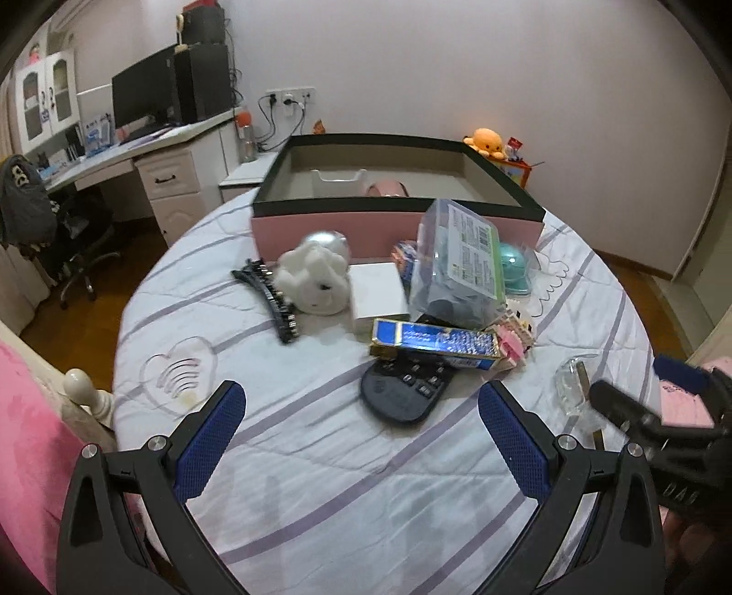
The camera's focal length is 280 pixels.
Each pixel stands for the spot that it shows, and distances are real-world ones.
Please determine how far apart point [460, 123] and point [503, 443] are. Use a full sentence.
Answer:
Taking depth into account, point [460, 123] and point [503, 443] are 1477 mm apart.
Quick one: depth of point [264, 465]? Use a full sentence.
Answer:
Point [264, 465] appears at a camera distance of 128 mm.
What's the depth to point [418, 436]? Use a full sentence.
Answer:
The depth of point [418, 436] is 144 mm.
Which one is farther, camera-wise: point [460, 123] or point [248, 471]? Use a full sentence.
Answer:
Between point [460, 123] and point [248, 471], the object deeper in the scene is point [460, 123].
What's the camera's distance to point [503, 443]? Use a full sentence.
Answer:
Point [503, 443] sits 82 mm from the camera.
